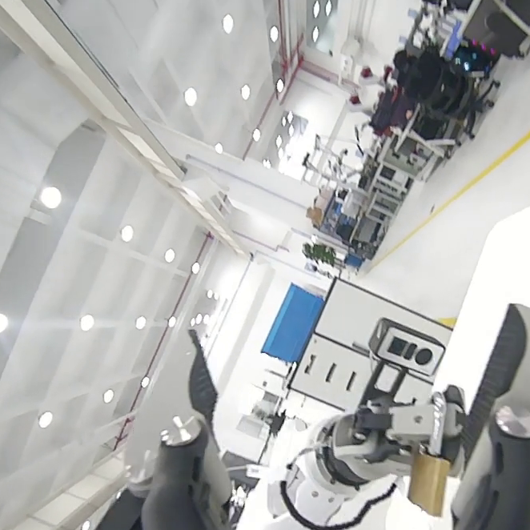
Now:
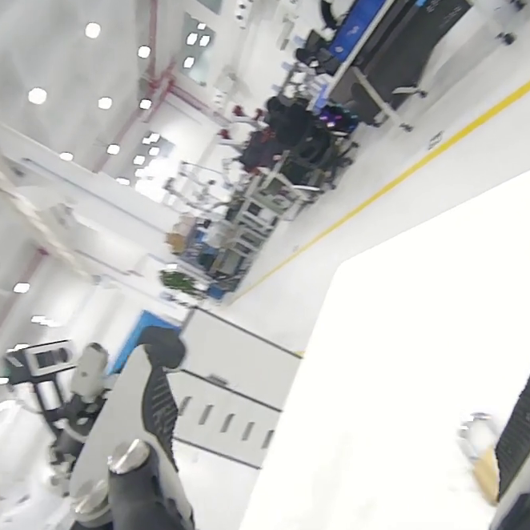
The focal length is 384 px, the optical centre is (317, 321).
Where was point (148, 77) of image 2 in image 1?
[280, 58]
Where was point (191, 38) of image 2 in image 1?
[316, 9]
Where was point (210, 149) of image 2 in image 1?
[341, 118]
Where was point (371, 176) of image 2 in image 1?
[518, 117]
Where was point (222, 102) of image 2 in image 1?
[350, 67]
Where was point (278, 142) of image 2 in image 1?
[408, 97]
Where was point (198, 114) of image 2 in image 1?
[327, 85]
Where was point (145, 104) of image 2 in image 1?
[279, 85]
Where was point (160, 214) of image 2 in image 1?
[300, 190]
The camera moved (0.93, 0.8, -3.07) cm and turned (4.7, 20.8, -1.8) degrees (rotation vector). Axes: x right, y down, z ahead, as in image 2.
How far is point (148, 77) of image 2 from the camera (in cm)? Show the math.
In image 1: (280, 58)
Lens distortion: too large to triangulate
Depth by eye ~ 571.2 cm
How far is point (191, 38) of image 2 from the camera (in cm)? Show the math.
In image 1: (316, 9)
Lens distortion: too large to triangulate
Depth by eye ~ 551.3 cm
